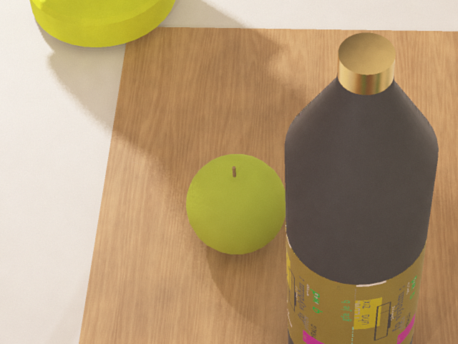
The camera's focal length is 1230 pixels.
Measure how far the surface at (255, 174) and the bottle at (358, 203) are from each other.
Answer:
Approximately 23.3 centimetres.
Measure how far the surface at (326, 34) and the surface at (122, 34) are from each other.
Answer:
Approximately 17.8 centimetres.
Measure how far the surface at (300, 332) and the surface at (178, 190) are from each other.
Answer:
Approximately 20.5 centimetres.
